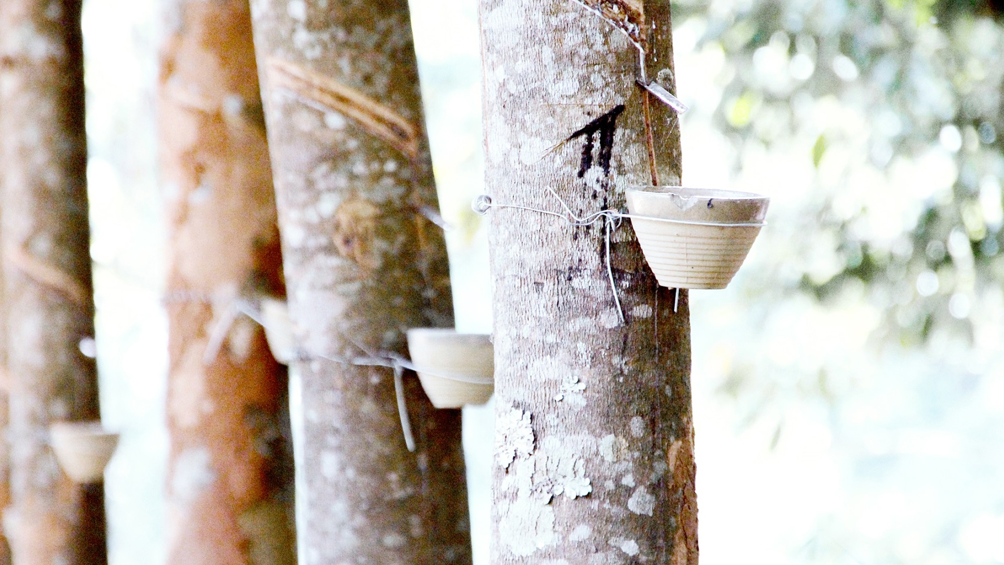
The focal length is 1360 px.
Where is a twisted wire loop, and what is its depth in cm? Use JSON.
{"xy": [609, 228], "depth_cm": 115.6}
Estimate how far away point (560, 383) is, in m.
1.153
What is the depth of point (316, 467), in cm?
169.2
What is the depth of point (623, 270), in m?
1.158
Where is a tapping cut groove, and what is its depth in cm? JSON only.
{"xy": [344, 103], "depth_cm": 171.4}
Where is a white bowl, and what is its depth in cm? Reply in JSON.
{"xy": [695, 232], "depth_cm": 111.6}
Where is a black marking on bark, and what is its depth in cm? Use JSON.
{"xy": [604, 140], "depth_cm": 116.0}
